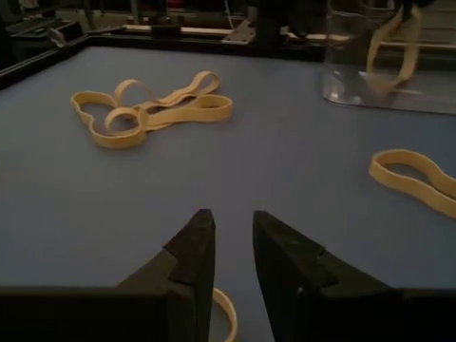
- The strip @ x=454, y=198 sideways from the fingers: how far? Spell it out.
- right: nineteen centimetres
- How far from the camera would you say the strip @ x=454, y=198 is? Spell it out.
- twenty-five centimetres
